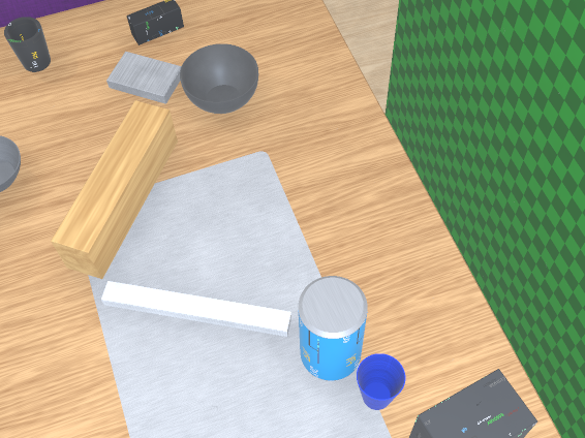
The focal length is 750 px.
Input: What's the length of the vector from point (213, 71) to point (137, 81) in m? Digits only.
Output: 0.101
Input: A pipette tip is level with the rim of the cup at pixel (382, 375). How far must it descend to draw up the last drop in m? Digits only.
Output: 0.057
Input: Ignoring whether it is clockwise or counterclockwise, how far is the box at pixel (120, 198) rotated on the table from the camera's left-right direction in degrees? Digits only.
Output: 70
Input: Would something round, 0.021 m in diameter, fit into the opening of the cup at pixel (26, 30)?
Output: Yes.
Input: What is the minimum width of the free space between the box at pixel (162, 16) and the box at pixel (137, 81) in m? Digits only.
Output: 0.028
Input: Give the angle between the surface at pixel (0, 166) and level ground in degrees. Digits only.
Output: 0
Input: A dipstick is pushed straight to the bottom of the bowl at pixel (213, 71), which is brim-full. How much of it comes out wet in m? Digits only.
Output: 0.048
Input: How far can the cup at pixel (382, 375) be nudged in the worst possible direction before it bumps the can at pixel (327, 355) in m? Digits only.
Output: 0.011
